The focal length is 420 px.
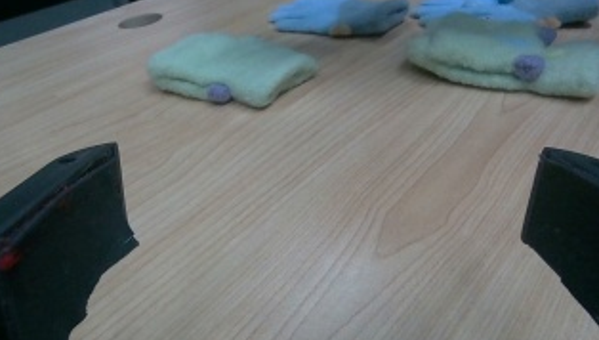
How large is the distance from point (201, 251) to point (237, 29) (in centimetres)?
27.7

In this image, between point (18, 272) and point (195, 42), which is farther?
point (195, 42)

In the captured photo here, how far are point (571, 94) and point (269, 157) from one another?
17.5 centimetres

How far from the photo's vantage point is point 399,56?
12.04 inches

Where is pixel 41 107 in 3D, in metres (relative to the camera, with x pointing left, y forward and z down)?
(0.194, 0.300, -0.046)

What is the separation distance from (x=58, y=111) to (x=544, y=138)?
311mm

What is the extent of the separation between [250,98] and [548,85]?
0.577 feet

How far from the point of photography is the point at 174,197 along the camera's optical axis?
0.204 metres

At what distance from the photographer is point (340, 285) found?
156 mm

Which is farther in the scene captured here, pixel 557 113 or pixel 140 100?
pixel 140 100

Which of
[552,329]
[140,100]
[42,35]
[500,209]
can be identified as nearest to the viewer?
[552,329]

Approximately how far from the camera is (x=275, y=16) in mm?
391

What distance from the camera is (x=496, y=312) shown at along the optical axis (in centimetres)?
14.3

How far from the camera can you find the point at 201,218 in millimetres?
191

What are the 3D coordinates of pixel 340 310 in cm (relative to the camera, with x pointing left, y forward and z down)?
(-1.4, 14.8, 4.9)

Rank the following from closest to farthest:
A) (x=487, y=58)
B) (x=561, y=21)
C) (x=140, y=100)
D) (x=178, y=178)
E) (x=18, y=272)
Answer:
(x=18, y=272) < (x=178, y=178) < (x=487, y=58) < (x=140, y=100) < (x=561, y=21)

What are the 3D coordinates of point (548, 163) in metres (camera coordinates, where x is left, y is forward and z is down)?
(-0.049, 0.083, -0.001)

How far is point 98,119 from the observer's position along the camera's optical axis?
0.276m

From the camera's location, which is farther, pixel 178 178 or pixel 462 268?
pixel 178 178

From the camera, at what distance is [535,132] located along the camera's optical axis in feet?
0.714

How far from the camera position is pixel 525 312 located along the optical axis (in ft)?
0.465

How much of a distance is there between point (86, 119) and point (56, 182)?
232mm

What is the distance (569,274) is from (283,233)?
0.375 ft
